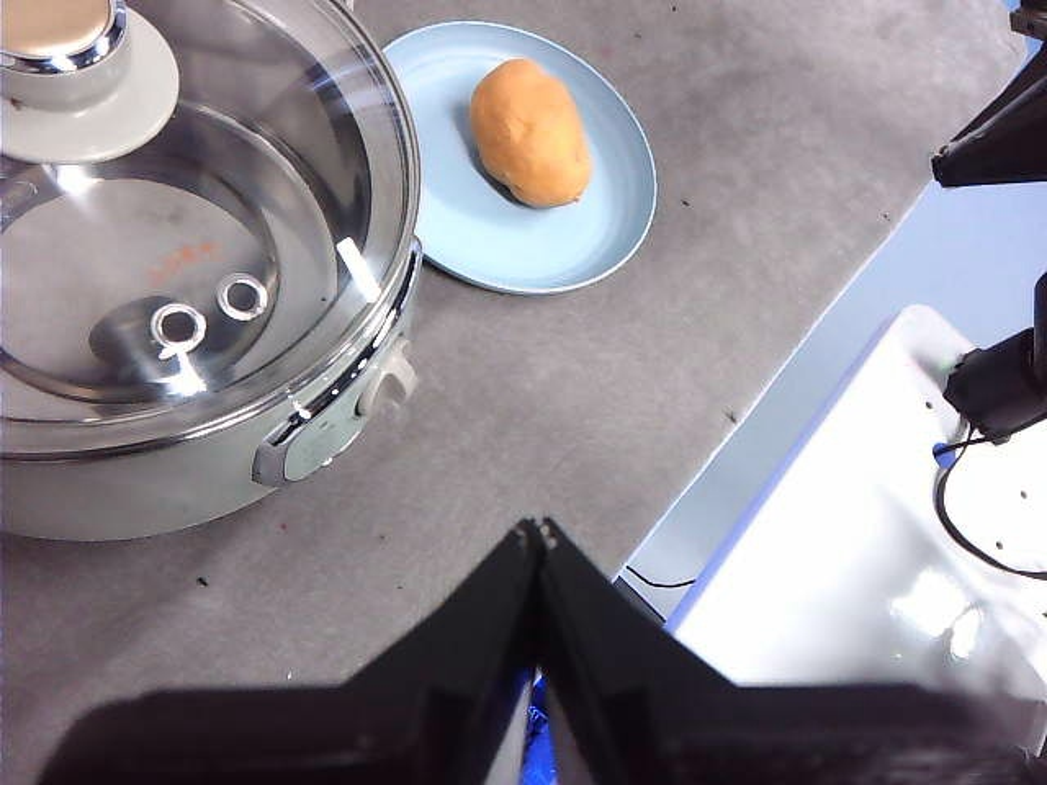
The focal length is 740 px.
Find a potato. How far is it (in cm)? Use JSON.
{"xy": [525, 118], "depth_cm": 44.7}
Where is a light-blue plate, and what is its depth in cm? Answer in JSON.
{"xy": [499, 244], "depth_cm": 46.7}
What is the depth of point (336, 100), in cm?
33.7
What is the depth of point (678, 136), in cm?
55.2
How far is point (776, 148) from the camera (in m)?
0.578
